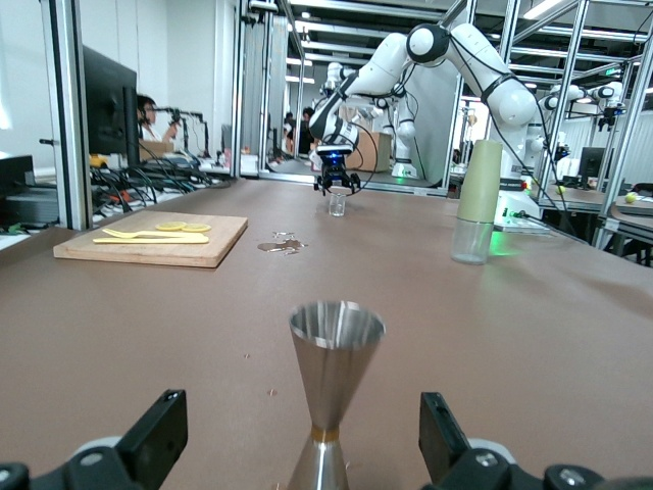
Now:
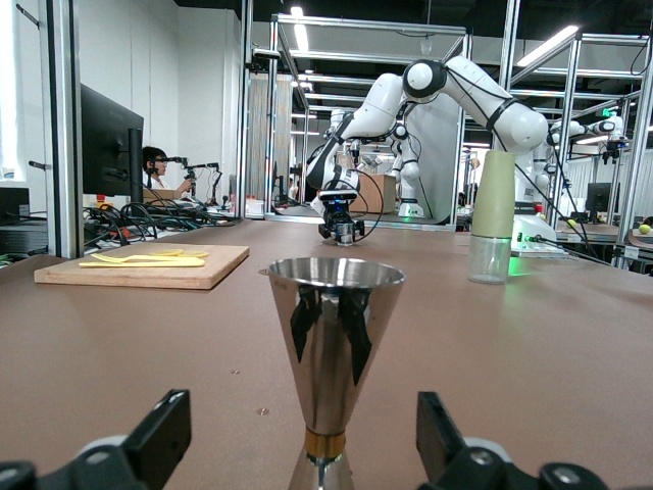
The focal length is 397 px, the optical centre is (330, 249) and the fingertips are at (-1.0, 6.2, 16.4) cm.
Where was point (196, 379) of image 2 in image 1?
[209, 362]
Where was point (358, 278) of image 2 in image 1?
[351, 331]
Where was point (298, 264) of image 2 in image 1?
[309, 315]
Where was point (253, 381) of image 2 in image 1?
[262, 364]
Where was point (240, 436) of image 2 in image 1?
[255, 413]
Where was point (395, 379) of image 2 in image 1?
[383, 364]
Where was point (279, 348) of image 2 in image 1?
[282, 332]
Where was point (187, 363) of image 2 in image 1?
[199, 346]
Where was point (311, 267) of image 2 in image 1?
[319, 319]
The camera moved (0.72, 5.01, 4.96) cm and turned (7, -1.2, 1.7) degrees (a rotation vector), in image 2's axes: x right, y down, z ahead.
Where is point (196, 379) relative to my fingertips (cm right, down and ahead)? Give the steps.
Match in image 1: (209, 362)
Lens distortion: small
Without the rotation = (209, 362) rotated by (-7, 1.2, -1.7) degrees = (217, 419)
Parallax in y = 419 - 379 = 40 px
Pixels from centre = 419 - 249 = 170 px
Depth = (focal length × move down - pixels from centre × move ahead) / parallax = (397 × 5.01 - 170 × 4.96) / 40 = (1988.97 - 843.2) / 40 = 1145.77 / 40 = 28.6 cm
Right of the camera = (x - centre x) × depth / focal length = (196 - 330) × 28.6 / 397 = -9.7 cm
Down from the camera = (y - centre y) × depth / focal length = (379 - 249) × 28.6 / 397 = 9.4 cm
From the fingertips = (right, down, depth) - fingertips = (-9.7, 9.4, 28.6) - (-1.0, 6.2, 16.4) = (-8.7, 3.2, 12.2) cm
Between the fingers? no
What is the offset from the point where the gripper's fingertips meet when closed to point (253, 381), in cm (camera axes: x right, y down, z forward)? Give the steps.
Match in image 1: (262, 364)
Lens distortion: small
Without the rotation = (262, 364) rotated by (-7, 1.2, -1.7) degrees = (272, 420)
Parallax in y = 420 - 381 = 39 px
Pixels from centre = 420 - 249 = 171 px
Depth = (focal length × move down - pixels from centre × move ahead) / parallax = (397 × 5.01 - 171 × 4.96) / 39 = (1988.97 - 848.16) / 39 = 1140.81 / 39 = 29.3 cm
Right of the camera = (x - centre x) × depth / focal length = (253 - 330) × 29.3 / 397 = -5.7 cm
Down from the camera = (y - centre y) × depth / focal length = (381 - 249) × 29.3 / 397 = 9.7 cm
From the fingertips = (right, down, depth) - fingertips = (-5.7, 9.7, 29.3) - (-1.0, 6.2, 16.4) = (-4.7, 3.5, 12.9) cm
Between the fingers? no
